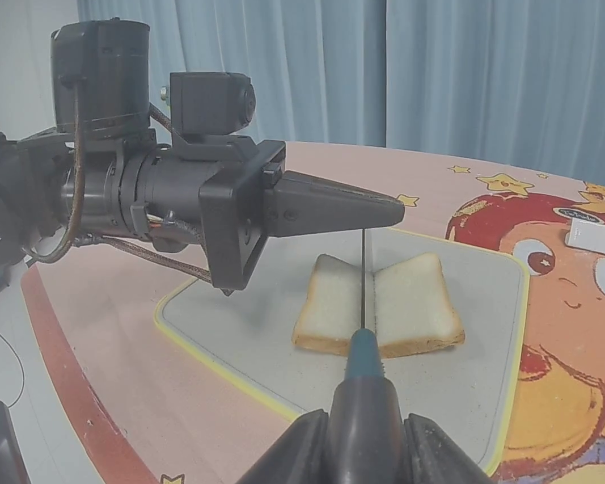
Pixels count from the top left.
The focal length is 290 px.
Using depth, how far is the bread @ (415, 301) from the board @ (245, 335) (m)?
Around 0.115 metres, point to point.
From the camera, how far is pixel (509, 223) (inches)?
10.3 inches from the camera.
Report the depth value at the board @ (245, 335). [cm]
Maybe 19.4 centimetres.
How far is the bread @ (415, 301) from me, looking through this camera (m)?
It's 0.175 metres away.
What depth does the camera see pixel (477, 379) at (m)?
Roughly 0.129 metres.
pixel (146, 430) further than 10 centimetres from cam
yes
